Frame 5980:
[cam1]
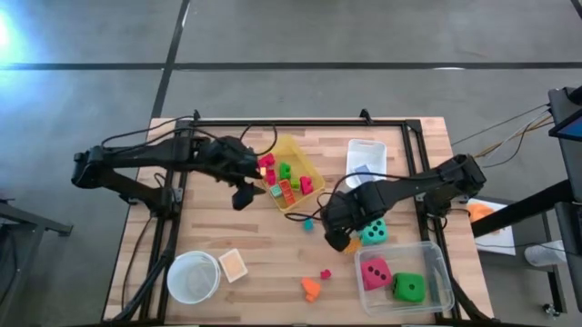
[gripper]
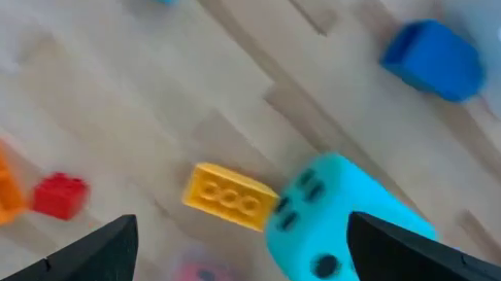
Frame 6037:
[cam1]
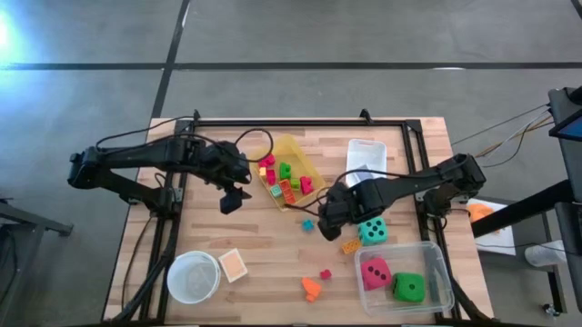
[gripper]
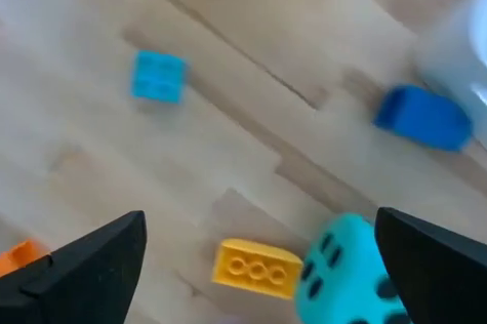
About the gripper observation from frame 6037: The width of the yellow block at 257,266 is 3.7 cm.
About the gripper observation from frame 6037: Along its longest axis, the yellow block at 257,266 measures 6.6 cm.
